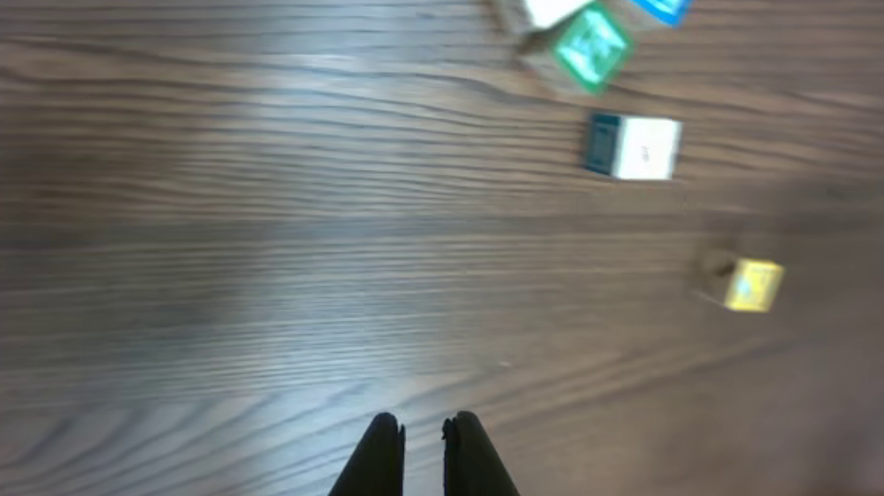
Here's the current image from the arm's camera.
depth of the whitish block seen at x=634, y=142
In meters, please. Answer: ~0.249 m
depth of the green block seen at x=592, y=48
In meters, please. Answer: ~0.227 m
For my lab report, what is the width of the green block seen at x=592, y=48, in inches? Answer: ~1.2 in
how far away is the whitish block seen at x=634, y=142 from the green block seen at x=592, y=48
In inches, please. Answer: ~2.0 in
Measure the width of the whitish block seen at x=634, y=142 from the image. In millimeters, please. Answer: ~30 mm
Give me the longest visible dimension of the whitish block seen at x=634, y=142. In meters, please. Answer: ~0.042 m
